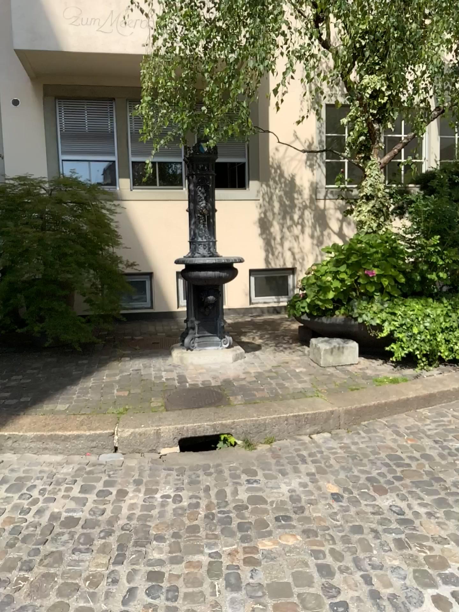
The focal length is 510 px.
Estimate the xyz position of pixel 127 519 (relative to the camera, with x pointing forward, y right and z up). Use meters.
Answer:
(2.50, -0.51, -1.05)

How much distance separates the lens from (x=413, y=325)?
4.61 m

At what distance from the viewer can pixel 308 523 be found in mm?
2416

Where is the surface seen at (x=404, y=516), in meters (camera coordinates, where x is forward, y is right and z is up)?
(2.46, 0.83, -1.02)

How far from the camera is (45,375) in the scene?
461 centimetres

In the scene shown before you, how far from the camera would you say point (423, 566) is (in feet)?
6.85

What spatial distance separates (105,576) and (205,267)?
2.94 metres

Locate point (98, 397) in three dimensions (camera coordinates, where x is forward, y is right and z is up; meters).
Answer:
(4.16, -1.08, -0.75)

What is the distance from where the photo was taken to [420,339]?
458 centimetres

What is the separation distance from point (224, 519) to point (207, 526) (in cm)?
10

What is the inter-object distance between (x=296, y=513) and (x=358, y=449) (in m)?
0.95

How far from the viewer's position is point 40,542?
7.52ft

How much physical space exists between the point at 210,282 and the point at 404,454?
2256 mm

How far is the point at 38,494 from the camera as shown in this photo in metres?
2.74

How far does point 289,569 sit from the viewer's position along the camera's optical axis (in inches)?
82.0

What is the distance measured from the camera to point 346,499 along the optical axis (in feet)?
8.65
